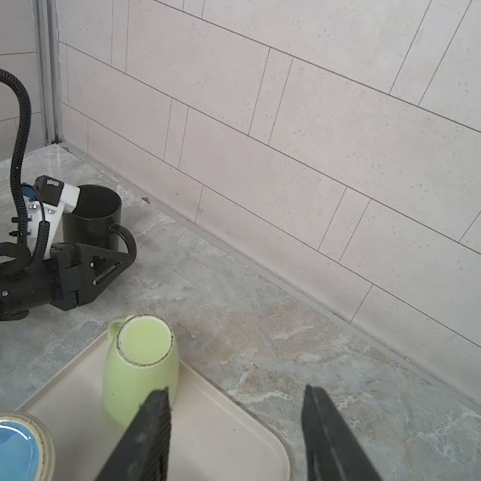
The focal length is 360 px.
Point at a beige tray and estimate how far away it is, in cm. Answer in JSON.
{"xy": [227, 456], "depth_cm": 40.0}
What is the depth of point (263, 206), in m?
0.614
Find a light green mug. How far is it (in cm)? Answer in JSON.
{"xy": [141, 363], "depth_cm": 35.3}
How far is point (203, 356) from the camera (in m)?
0.492
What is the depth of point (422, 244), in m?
0.508
